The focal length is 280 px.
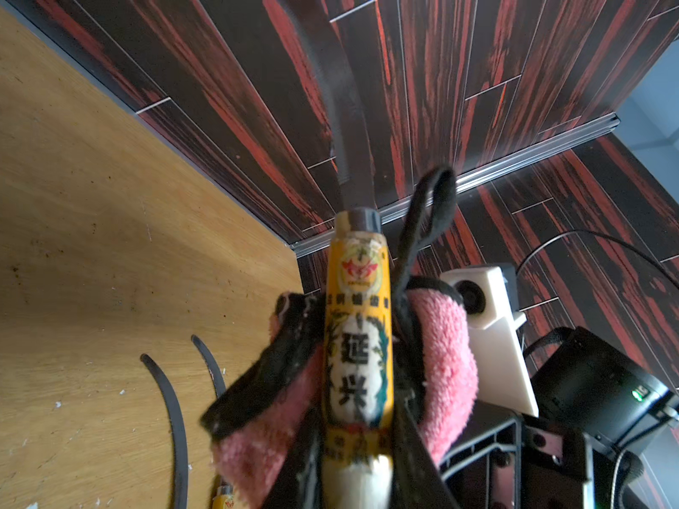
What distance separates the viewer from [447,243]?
773 mm

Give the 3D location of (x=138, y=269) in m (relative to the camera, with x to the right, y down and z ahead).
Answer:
(-0.218, 0.016, 0.320)

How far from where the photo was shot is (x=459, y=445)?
12.0 cm

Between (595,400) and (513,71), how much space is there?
558 mm

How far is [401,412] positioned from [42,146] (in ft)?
1.224

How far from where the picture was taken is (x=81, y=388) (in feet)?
0.763

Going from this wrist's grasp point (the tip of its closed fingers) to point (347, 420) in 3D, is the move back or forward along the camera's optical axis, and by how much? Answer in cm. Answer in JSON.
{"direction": "back", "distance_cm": 2.9}

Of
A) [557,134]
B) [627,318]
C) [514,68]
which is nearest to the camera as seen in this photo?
[514,68]

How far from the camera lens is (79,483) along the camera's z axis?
8.28 inches

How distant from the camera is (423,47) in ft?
1.428

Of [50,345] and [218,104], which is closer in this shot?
[50,345]

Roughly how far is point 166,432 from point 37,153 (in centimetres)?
26.6

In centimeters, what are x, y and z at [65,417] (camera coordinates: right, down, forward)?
(-20.0, 11.1, 21.6)

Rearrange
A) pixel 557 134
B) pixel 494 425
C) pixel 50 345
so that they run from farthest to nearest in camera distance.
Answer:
pixel 557 134, pixel 50 345, pixel 494 425

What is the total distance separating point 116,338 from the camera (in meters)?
0.271

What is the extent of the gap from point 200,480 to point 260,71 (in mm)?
473

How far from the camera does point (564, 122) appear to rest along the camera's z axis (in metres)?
0.708

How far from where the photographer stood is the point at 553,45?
49.5 cm

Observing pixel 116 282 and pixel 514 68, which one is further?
pixel 514 68

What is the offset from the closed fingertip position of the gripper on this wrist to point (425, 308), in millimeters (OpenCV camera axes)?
(28, -32, 11)

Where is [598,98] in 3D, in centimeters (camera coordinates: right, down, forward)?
(62.4, -35.3, 66.1)

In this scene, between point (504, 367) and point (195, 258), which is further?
point (195, 258)

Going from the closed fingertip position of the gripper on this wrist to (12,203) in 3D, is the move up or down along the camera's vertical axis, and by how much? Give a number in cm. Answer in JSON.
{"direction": "up", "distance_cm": 8.9}

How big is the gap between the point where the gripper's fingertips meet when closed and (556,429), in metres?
0.118

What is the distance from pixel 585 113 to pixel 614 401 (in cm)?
80.7

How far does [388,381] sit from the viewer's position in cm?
7.1

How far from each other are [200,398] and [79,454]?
124 millimetres
